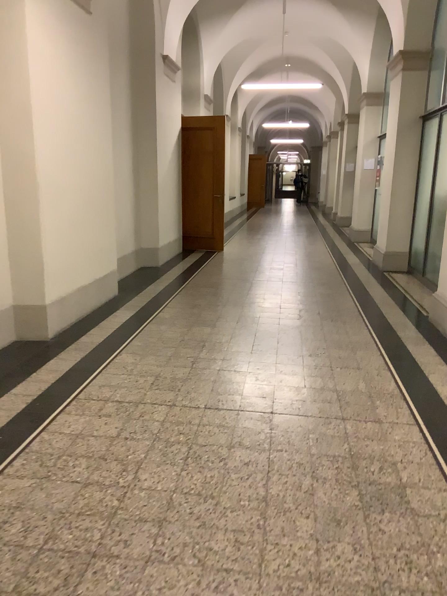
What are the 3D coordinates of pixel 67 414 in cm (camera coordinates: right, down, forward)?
(-87, 69, 278)

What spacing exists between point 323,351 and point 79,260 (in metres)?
2.41

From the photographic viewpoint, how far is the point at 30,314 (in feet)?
13.1

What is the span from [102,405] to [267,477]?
1.14 metres

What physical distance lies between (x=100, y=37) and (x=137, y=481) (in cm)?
447

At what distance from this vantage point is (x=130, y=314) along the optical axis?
4.70 meters

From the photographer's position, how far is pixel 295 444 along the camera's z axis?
254 centimetres

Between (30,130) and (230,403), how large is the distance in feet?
8.10

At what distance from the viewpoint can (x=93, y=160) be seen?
4863 millimetres

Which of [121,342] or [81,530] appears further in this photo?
[121,342]

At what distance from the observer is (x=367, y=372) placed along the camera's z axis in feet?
11.5

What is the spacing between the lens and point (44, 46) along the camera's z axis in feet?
12.3

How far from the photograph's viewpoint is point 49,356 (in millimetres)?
3650

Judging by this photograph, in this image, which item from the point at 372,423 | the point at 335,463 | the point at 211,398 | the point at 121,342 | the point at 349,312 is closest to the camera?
the point at 335,463

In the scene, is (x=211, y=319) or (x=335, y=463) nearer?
(x=335, y=463)

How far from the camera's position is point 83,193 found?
466cm

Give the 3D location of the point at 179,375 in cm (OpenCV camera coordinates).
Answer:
(-30, 57, 339)

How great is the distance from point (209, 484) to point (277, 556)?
489 mm

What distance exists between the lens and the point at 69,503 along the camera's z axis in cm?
204

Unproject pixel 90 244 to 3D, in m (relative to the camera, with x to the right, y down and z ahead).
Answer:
(-1.32, -0.47, 4.93)

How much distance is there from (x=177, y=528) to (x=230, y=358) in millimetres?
1865

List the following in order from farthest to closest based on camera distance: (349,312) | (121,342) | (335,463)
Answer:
(349,312)
(121,342)
(335,463)
